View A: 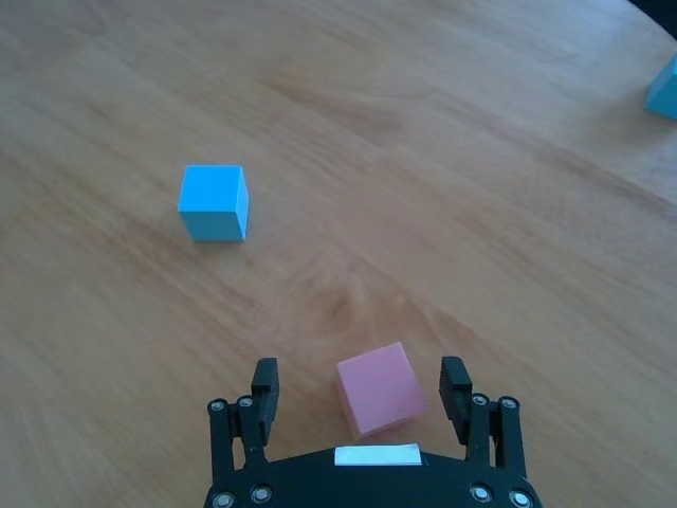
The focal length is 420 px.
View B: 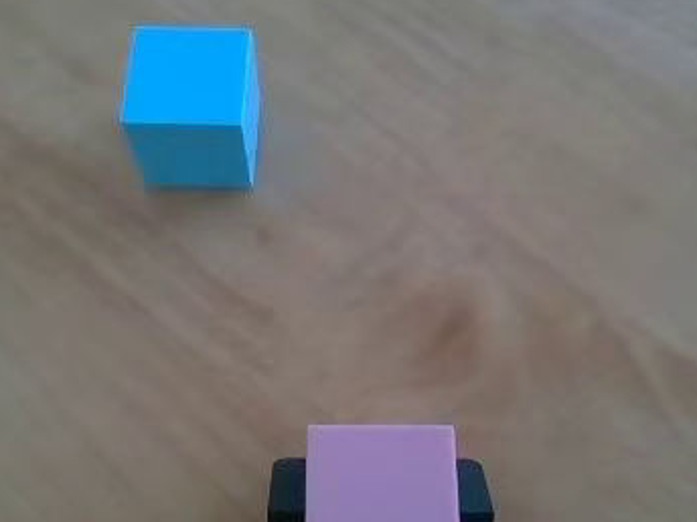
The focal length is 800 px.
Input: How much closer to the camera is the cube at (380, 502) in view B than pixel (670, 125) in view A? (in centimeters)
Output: 14.2
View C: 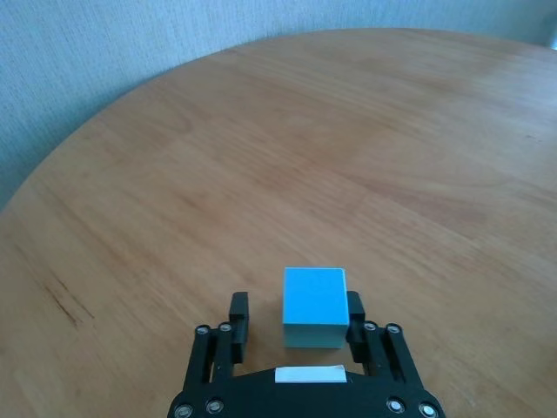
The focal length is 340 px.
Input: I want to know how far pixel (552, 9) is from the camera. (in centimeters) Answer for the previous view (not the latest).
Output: 24.8
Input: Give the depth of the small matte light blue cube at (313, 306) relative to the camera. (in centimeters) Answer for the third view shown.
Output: 15.9
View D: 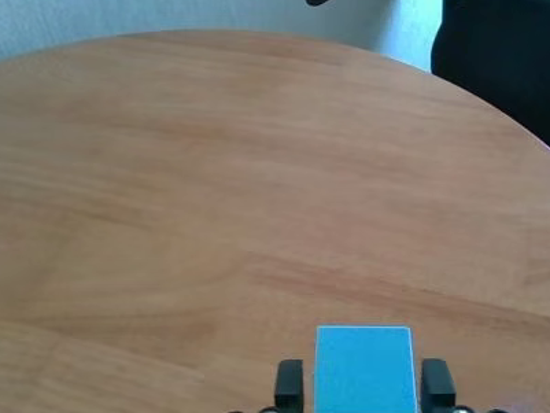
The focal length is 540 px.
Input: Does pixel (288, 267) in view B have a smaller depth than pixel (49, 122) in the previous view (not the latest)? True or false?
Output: True.
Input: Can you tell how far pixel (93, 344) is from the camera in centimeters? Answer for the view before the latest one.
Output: 18.4
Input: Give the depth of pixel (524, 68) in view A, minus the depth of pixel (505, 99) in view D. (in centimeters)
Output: -63.0
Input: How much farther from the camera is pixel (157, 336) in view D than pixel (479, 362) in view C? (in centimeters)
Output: 11.0
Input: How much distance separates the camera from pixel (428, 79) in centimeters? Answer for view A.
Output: 30.7
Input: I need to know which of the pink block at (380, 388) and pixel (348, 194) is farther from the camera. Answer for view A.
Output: pixel (348, 194)
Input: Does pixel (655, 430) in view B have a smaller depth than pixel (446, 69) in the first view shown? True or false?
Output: True.
